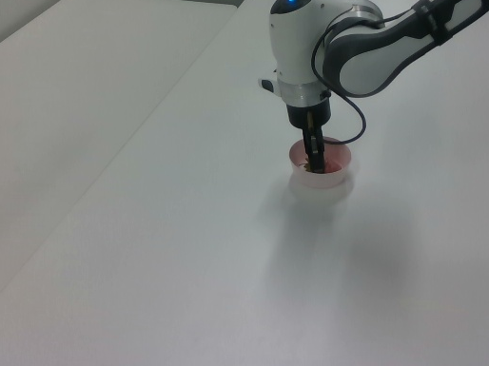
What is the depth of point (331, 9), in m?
0.869
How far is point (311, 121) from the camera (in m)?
0.979
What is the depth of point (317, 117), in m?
0.976
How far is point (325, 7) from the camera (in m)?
0.867
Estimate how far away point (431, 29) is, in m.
0.777
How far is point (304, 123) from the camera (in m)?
0.983
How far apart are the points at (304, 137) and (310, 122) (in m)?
0.052
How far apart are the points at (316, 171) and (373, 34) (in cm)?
32.8
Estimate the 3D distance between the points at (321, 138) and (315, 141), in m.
0.027
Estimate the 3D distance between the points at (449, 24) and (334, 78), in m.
0.167
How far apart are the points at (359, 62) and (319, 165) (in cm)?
27.7
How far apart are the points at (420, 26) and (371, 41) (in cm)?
6.6
